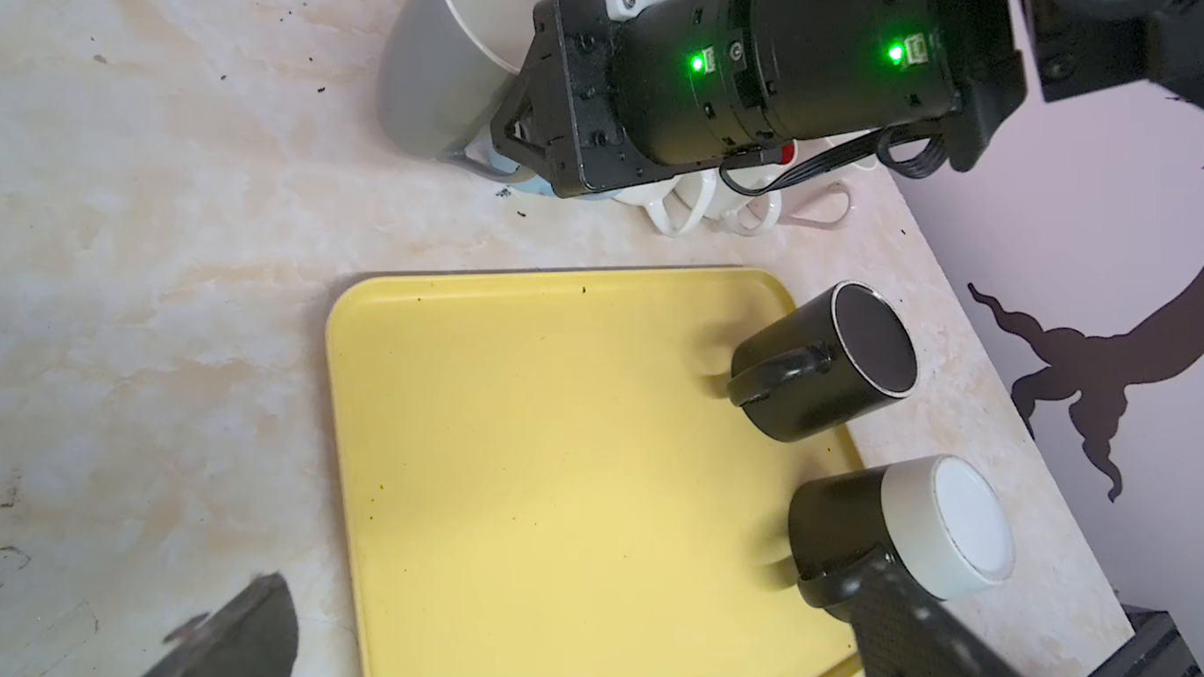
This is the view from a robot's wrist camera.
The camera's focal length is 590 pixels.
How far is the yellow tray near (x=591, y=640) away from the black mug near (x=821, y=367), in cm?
20.4 cm

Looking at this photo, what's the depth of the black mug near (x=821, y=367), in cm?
37.5 cm

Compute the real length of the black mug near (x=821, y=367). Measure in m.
0.119 m

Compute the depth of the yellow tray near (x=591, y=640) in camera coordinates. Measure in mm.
308 mm

